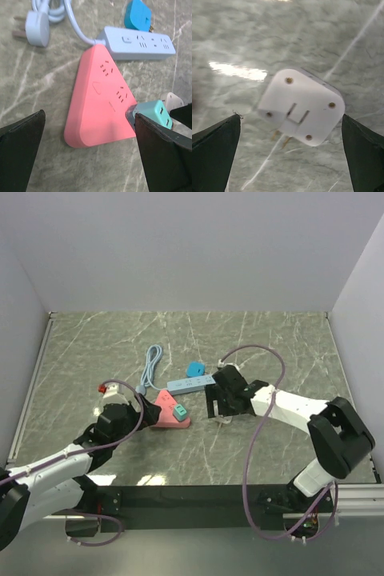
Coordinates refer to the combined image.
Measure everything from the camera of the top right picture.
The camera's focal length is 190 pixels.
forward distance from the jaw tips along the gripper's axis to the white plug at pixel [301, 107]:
0.014 m
